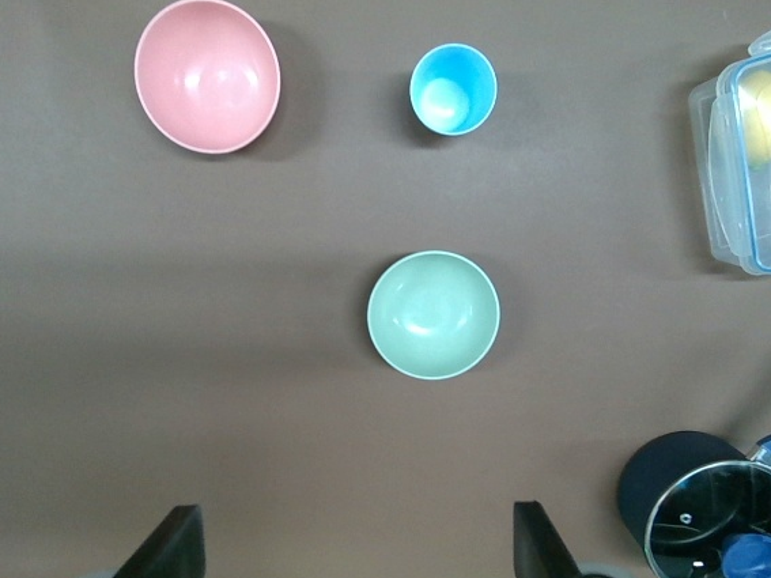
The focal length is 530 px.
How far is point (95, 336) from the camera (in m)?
0.601
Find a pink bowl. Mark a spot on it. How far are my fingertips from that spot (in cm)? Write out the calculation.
Where the fingertips would meet: pixel (360, 509), depth ≈ 16.4 cm
Pink bowl: pixel (206, 60), depth ≈ 51.8 cm
Forward = object depth - fingertip depth = 51.8 - 16.4 = 35.4 cm
Right of the fingertips ≈ -17.7 cm
Down from the fingertips ≈ -31.5 cm
Distance = √(forward² + right² + down²) = √(35.4² + (-17.7)² + (-31.5)²) = 50.6 cm
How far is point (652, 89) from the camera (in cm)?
53.9
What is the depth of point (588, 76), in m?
0.537
